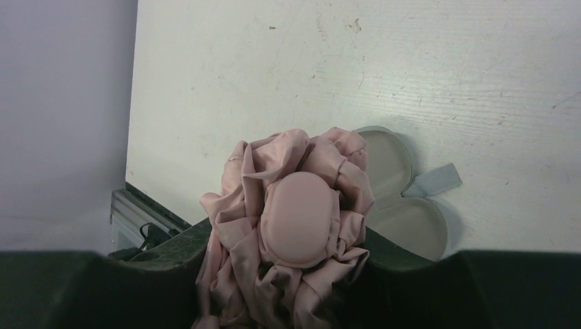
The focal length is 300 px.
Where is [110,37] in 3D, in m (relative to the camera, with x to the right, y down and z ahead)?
(-0.389, -0.277, 0.644)

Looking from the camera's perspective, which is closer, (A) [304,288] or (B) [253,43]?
(A) [304,288]

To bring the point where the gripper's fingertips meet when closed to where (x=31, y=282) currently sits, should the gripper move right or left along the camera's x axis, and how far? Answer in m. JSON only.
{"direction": "left", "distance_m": 0.024}

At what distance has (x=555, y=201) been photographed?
23.8cm

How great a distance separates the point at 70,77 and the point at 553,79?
0.765 metres

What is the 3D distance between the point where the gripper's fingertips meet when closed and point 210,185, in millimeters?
381

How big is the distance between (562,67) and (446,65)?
0.084m

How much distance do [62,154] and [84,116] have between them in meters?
0.092

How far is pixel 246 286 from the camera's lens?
0.268 ft

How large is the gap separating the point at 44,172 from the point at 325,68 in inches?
24.57

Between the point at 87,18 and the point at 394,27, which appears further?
the point at 87,18

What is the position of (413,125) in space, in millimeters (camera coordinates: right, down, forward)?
(127, -40, 302)

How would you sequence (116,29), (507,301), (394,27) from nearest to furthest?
(507,301)
(394,27)
(116,29)

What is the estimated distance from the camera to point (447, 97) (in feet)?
0.923

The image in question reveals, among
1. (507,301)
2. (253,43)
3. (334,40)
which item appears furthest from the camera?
(253,43)

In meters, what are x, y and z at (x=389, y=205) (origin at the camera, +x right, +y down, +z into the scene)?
(0.109, 0.045, 0.321)

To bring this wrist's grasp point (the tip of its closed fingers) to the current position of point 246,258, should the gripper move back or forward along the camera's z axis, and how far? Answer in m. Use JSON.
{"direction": "back", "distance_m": 0.067}

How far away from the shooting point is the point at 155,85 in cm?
59.5

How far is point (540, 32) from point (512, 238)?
6.78 inches

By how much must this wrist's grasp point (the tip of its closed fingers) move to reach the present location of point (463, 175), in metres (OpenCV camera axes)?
(0.167, -0.008, 0.127)

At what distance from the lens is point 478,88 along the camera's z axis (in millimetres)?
266

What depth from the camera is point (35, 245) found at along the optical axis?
63.6 cm

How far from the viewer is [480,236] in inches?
10.66

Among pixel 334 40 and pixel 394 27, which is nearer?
pixel 394 27

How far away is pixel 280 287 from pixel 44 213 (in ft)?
2.507

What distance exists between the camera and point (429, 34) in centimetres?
28.8

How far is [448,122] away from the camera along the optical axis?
0.925 ft
